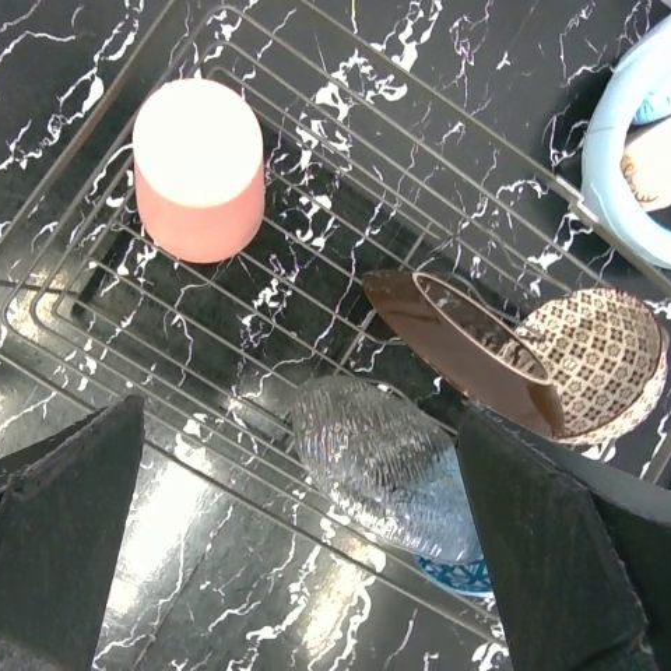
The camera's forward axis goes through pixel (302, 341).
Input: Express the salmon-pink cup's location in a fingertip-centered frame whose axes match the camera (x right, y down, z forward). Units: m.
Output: -0.046, -0.101, 0.107
